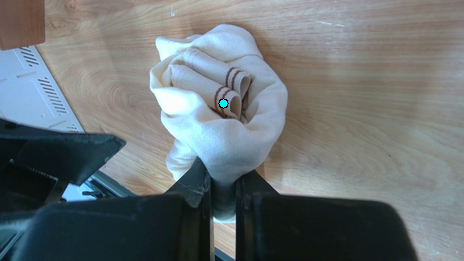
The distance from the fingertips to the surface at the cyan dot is 2.0 inches.
